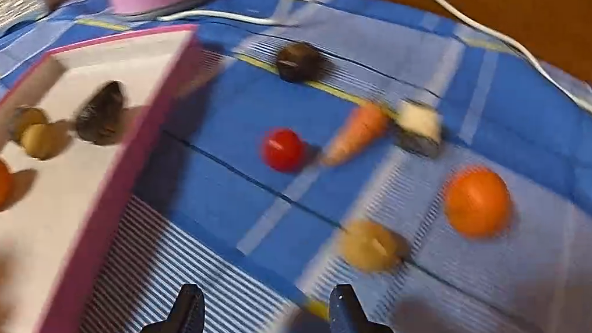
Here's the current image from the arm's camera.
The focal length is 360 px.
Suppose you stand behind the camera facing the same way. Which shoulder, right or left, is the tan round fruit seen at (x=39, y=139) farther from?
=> right
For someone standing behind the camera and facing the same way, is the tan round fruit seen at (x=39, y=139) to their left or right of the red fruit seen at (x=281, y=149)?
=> left
